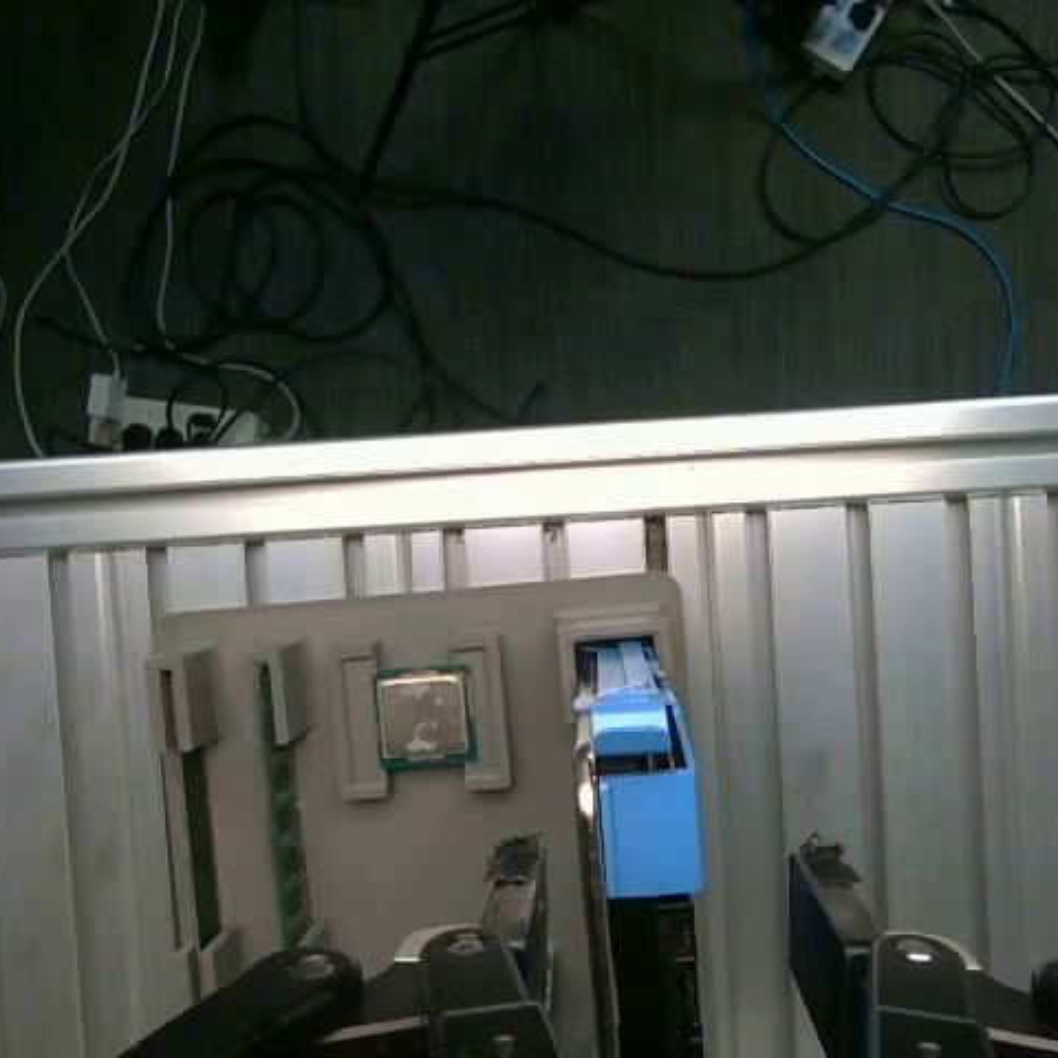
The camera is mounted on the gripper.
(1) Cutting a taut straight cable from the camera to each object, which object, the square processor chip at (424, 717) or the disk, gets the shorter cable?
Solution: The disk.
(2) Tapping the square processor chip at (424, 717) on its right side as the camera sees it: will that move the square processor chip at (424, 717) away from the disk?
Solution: Yes.
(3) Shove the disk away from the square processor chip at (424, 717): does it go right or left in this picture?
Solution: Right.
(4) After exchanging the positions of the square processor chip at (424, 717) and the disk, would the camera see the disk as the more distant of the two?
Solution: Yes.
